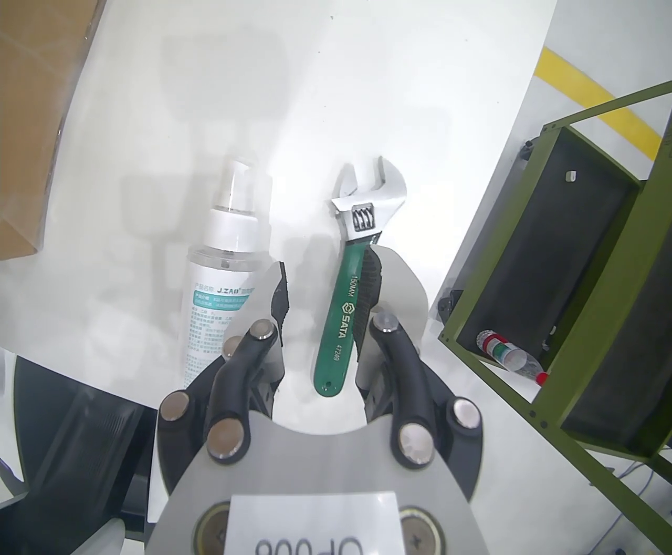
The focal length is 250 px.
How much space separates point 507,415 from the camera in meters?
0.949

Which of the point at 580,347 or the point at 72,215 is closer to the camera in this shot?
the point at 72,215

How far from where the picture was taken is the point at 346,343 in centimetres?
16.2

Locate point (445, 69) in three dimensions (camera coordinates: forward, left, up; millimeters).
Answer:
(142, -72, 118)

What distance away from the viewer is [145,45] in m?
0.135

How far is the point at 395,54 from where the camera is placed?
14.0 centimetres

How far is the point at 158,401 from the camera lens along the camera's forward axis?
177 millimetres

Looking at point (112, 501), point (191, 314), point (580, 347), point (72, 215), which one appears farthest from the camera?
point (112, 501)

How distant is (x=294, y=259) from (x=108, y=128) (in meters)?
0.136

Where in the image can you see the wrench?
[354,284]

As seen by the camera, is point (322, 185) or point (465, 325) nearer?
point (322, 185)

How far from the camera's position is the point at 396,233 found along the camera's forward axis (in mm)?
159

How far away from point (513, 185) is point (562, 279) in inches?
12.54

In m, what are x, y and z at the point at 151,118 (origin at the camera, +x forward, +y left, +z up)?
(0.143, 0.102, 0.087)

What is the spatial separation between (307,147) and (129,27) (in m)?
0.125

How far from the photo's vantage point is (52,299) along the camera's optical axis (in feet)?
0.529

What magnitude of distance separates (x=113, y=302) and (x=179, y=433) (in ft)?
0.482

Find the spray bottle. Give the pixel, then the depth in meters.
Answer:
[223, 284], 0.129 meters

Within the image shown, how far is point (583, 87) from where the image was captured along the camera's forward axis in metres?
0.691
